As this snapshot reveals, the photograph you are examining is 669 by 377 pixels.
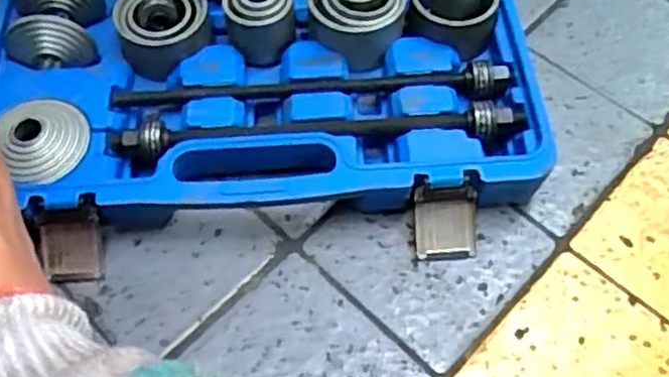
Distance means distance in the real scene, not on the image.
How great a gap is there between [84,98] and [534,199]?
393 mm

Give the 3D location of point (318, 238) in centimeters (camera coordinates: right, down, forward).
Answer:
(-1.3, 4.0, 59.6)

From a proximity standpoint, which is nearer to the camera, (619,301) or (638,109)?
(619,301)

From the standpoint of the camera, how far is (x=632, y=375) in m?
0.539

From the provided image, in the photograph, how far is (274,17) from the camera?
621 millimetres

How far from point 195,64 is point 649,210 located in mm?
406

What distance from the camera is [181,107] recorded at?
0.616m

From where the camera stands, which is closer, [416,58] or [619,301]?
[619,301]

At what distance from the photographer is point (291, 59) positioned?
0.641 metres

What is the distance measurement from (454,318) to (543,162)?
13.8 centimetres

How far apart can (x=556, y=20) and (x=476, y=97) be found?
0.510 feet

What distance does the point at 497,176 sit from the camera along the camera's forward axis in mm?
561

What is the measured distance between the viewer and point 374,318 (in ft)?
1.853

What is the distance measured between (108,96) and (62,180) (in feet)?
0.311

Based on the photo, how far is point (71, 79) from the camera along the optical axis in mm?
636

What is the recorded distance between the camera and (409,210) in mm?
597

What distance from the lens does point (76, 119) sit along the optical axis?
59.8cm

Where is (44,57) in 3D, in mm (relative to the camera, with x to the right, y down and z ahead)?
(-259, -117, 628)

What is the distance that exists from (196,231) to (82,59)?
19.1cm

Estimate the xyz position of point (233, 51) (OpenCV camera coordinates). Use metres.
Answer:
(-0.092, -0.124, 0.641)

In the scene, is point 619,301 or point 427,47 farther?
point 427,47
